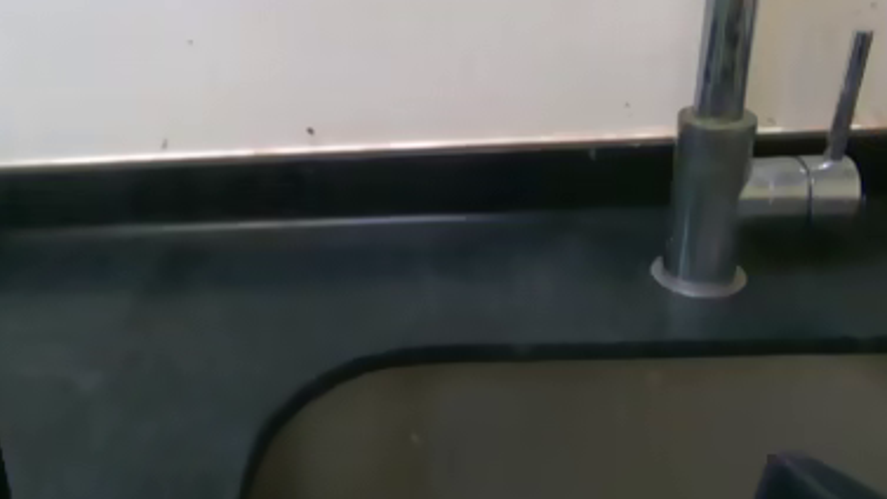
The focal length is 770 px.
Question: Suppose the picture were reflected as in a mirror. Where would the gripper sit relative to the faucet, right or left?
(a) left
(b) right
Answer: b

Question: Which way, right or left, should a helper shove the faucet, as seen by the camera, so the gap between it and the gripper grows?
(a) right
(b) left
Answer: a

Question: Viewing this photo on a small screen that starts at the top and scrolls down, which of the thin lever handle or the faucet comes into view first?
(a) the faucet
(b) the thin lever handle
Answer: b

